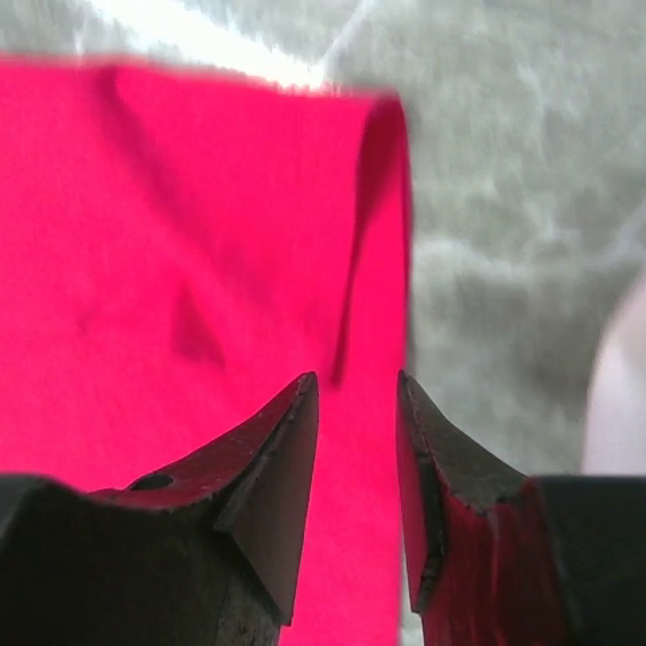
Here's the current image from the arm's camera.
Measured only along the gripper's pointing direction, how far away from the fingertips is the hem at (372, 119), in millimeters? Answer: 89 mm.
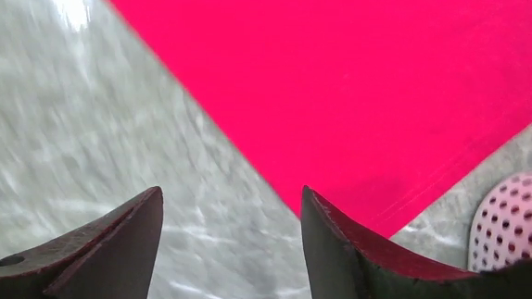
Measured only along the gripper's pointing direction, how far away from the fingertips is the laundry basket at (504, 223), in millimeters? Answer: 41 mm.
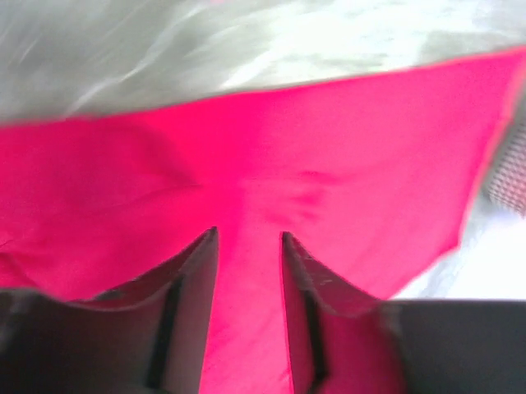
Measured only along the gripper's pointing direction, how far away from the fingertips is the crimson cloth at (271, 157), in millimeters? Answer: 101 mm.
